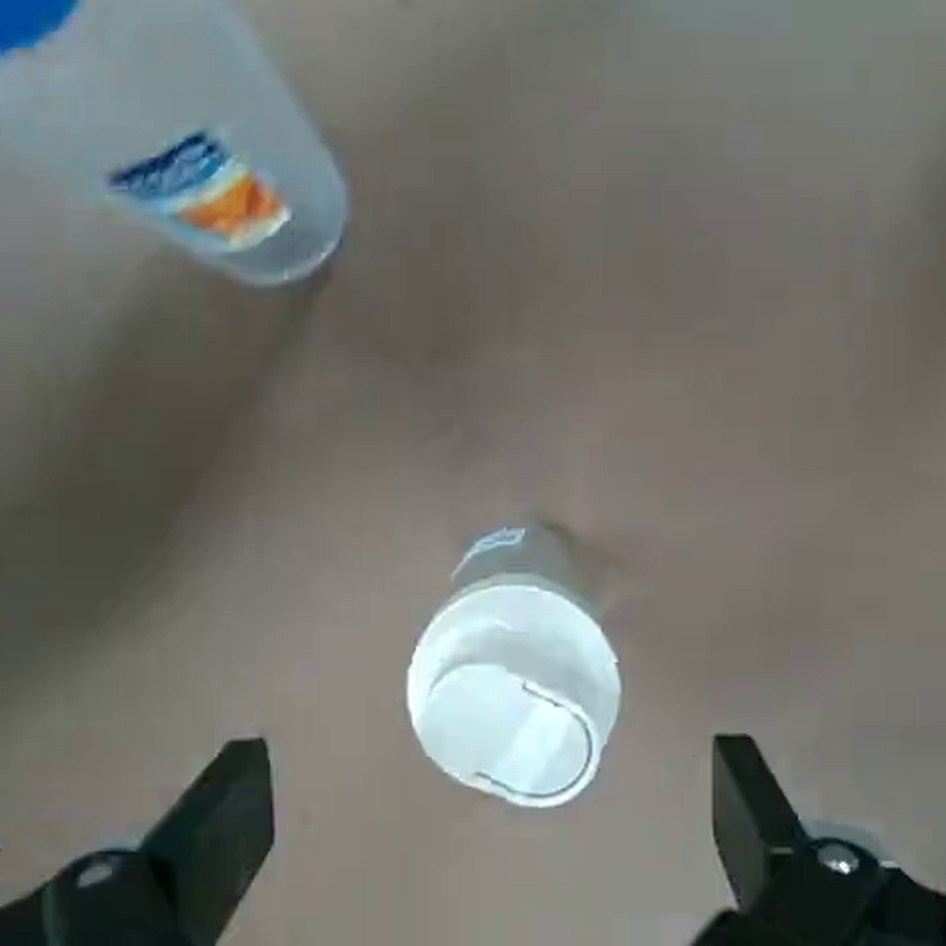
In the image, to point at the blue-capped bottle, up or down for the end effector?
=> Go up to aim at the blue-capped bottle.
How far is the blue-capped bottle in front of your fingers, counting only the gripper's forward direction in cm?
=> 9.9 centimeters from the fingertips.
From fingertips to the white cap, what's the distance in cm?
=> Roughly 2.2 centimeters.
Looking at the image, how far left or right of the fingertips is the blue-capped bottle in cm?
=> 11.2 centimeters to the left.
